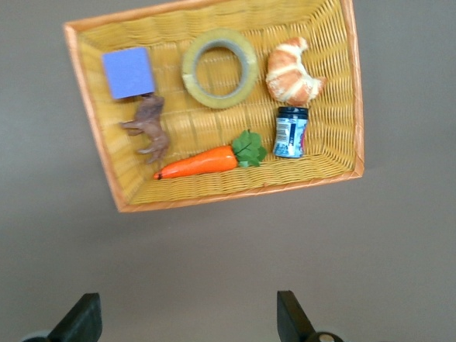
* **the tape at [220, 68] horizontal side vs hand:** Right.
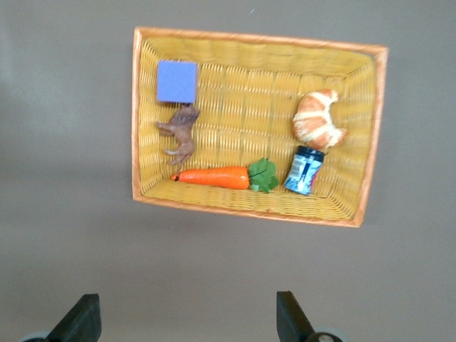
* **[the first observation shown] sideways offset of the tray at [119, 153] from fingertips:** 12.8 centimetres left.
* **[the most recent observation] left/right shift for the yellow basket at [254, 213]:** 9.1 centimetres right.
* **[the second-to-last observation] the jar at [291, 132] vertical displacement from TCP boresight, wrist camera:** 10.9 centimetres up.
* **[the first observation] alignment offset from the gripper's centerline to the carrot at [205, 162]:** 0.8 centimetres right, 6.2 centimetres up.
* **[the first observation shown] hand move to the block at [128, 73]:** 9.9 centimetres left, 18.8 centimetres up, 27.5 centimetres forward.
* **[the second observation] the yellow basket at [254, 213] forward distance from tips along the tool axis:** 34.7 centimetres.
